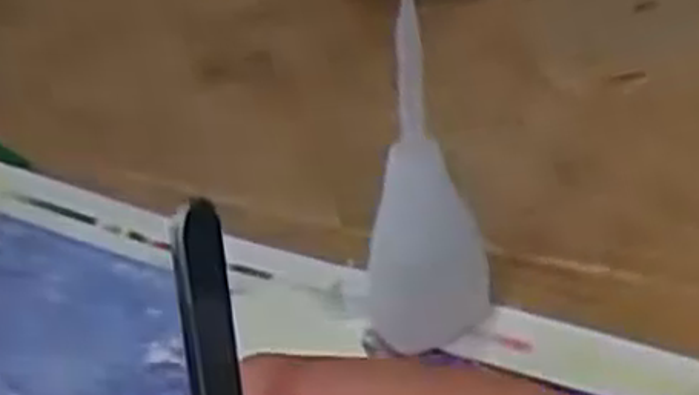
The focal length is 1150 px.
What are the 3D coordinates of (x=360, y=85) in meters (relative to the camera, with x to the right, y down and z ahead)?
(0.004, -0.043, 0.438)

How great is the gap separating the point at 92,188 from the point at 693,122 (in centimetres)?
21.0

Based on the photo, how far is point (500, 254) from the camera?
1.155 feet

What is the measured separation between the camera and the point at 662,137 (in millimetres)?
397

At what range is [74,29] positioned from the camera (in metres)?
0.48

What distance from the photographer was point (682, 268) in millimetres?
343

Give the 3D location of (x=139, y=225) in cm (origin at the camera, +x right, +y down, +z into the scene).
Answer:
(-7.0, 0.9, 38.3)

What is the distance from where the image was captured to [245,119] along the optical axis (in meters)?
0.42

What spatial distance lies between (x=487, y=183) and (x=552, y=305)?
5.4 centimetres

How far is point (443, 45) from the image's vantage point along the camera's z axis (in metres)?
0.44

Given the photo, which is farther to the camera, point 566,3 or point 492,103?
point 566,3

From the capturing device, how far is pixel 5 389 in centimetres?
33.1

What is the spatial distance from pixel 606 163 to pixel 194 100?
0.15 meters

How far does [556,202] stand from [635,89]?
7.2 cm

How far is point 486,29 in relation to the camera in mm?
452

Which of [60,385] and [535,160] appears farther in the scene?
[535,160]

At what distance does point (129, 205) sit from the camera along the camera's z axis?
391mm

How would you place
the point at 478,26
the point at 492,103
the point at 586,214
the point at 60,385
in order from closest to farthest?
the point at 60,385 → the point at 586,214 → the point at 492,103 → the point at 478,26

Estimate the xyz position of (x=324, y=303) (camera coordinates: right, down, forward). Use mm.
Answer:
(-7, 32, 349)

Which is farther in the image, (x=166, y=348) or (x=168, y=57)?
(x=168, y=57)

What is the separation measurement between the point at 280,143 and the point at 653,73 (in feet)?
0.46

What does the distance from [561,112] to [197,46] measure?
147 millimetres

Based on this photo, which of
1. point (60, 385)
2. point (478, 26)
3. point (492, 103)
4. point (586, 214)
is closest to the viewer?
point (60, 385)
